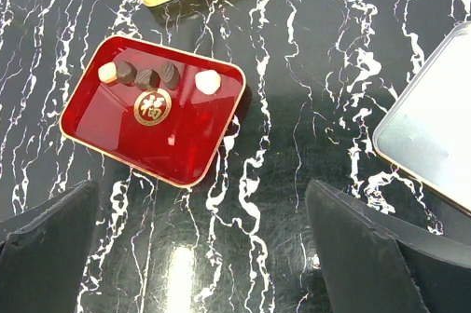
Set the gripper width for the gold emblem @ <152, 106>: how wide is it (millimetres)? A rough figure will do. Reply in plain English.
A gripper closing on the gold emblem @ <152, 106> needs an opening of about 55 millimetres.

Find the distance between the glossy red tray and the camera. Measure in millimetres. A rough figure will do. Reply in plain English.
The glossy red tray lies at roughly 472 millimetres from the camera.

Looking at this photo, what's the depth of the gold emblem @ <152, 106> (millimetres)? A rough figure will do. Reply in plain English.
From where the picture was taken, the gold emblem @ <152, 106> is about 498 millimetres away.

